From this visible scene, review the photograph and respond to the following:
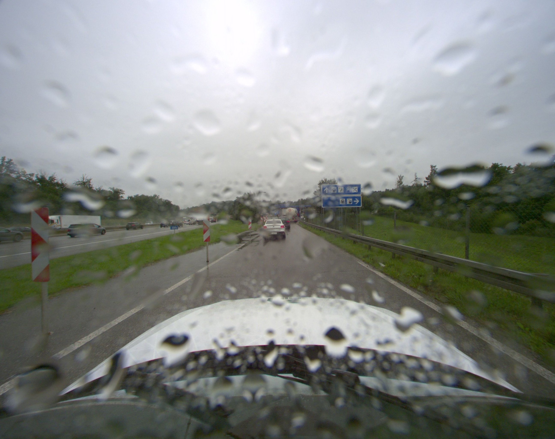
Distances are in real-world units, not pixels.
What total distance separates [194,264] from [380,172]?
21341mm

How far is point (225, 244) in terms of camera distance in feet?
26.3

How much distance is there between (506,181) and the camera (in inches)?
2599

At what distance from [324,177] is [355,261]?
3763cm

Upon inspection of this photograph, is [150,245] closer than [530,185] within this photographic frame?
Yes

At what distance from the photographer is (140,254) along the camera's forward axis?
982cm

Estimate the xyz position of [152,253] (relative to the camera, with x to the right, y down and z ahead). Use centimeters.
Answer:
(-631, 169, 1019)

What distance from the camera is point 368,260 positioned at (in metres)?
7.16

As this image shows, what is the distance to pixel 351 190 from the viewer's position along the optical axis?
23.4 meters

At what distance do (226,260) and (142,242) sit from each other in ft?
28.0

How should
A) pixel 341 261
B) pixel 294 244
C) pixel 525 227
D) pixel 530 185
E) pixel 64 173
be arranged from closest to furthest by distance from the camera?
1. pixel 64 173
2. pixel 341 261
3. pixel 294 244
4. pixel 525 227
5. pixel 530 185

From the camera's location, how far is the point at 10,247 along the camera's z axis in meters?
2.70

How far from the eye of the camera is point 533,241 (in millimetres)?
33301

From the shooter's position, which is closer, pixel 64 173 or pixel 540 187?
pixel 64 173

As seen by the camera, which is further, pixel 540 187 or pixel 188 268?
pixel 540 187

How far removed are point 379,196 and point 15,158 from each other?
2451cm

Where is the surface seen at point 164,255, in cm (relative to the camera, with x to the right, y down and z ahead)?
(-506, 159, 898)

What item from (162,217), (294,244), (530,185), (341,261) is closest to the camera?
(341,261)

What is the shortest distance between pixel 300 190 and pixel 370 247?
1534 centimetres

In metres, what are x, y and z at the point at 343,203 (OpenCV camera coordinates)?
(6.99, -1.60, 23.41)

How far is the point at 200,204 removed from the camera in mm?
7832

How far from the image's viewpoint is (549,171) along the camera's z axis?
56.5 metres

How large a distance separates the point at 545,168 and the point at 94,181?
93.6 m
